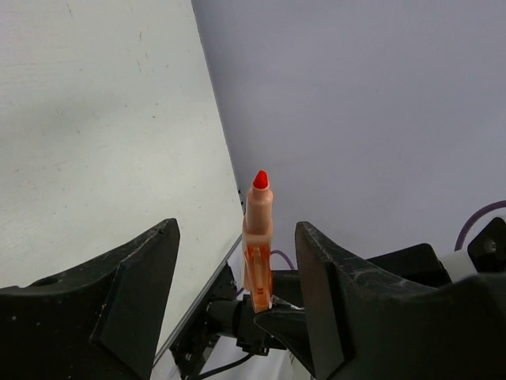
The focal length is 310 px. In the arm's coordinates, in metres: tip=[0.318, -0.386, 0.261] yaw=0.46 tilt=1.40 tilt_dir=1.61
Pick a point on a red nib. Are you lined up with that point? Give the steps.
Red nib: pixel (261, 182)
Where the gripper would land if lowered vertically: left of the picture
Error right in the picture: about -0.028 m (measured in the arm's xy plane; from this camera angle, the point appears right of the landing spot)
Error up in the picture: about 0.014 m
Picture right, in the arm's axes = (cos(yaw), sin(yaw)) = (cos(0.46), sin(0.46)) = (0.896, 0.444)
Picture up, in the arm's axes = (-sin(yaw), cos(yaw)) = (-0.444, 0.896)
Move = error right * picture right + error up * picture up = -0.028 * (0.896, 0.444) + 0.014 * (-0.444, 0.896) = (-0.031, 0.000) m
New position = tip + move = (0.318, -0.386) + (-0.031, 0.000) = (0.287, -0.386) m
Distance to move = sqrt((-0.031)^2 + 0.000^2) = 0.031 m
Lined up (within 0.02 m)? 0.031 >= 0.02, so no
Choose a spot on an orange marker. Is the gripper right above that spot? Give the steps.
Orange marker: pixel (257, 225)
Where the gripper would land if lowered vertically: left of the picture
Error right in the picture: about -0.015 m (measured in the arm's xy plane; from this camera angle, the point appears right of the landing spot)
Error up in the picture: about -0.001 m
Picture right, in the arm's axes = (cos(yaw), sin(yaw)) = (cos(0.46), sin(0.46)) = (0.896, 0.444)
Picture up, in the arm's axes = (-sin(yaw), cos(yaw)) = (-0.444, 0.896)
Move = error right * picture right + error up * picture up = -0.015 * (0.896, 0.444) + (-0.001) * (-0.444, 0.896) = (-0.013, -0.008) m
New position = tip + move = (0.318, -0.386) + (-0.013, -0.008) = (0.305, -0.394) m
Distance to move = sqrt((-0.013)^2 + (-0.008)^2) = 0.015 m
Lined up (within 0.02 m)? 0.015 < 0.02, so yes
